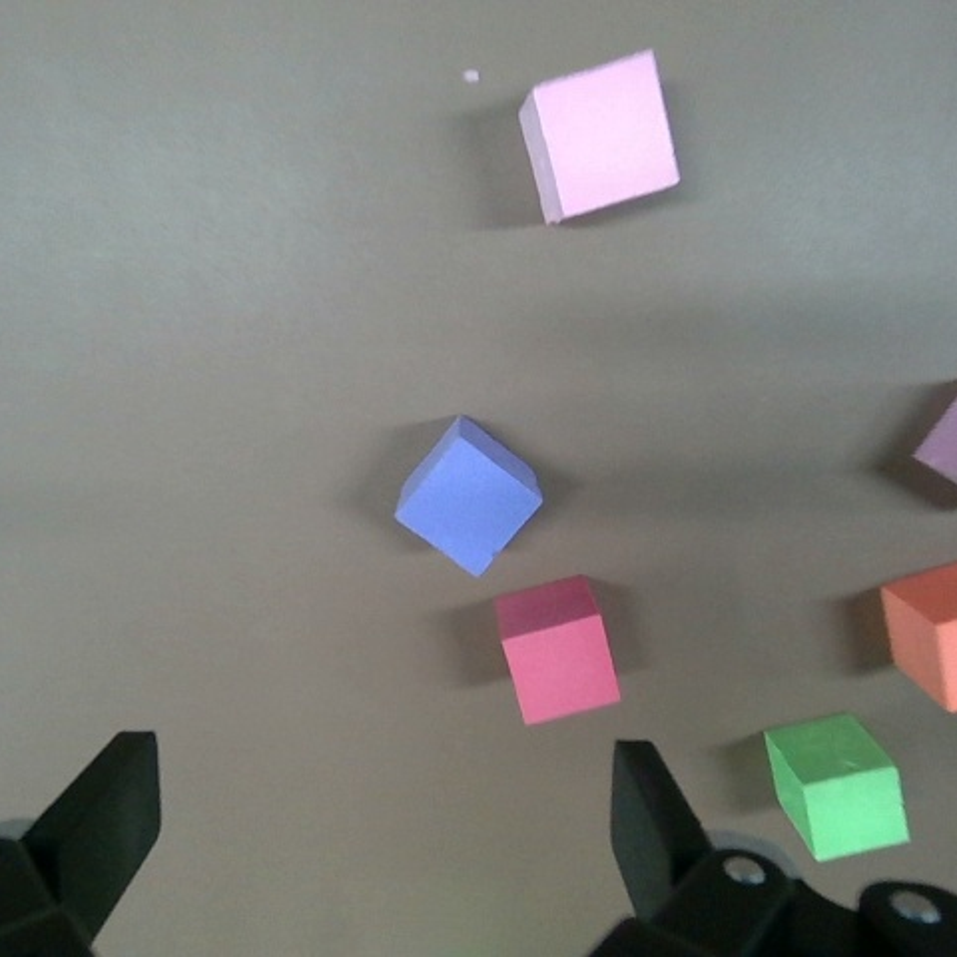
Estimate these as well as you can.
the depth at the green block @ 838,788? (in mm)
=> Roughly 479 mm from the viewpoint.
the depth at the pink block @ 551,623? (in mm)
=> Roughly 454 mm from the viewpoint.
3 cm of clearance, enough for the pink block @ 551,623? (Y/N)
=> N
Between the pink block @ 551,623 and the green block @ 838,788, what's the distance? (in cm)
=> roughly 21.5 cm
